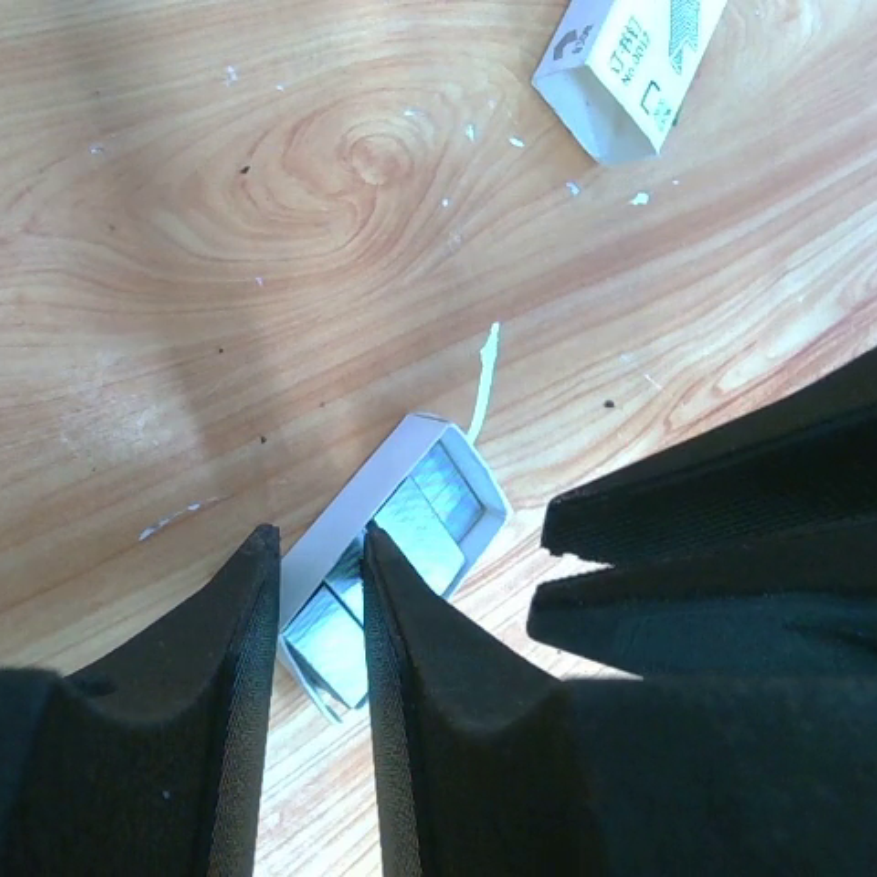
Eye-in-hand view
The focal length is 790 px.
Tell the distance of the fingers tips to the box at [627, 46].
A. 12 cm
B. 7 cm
A

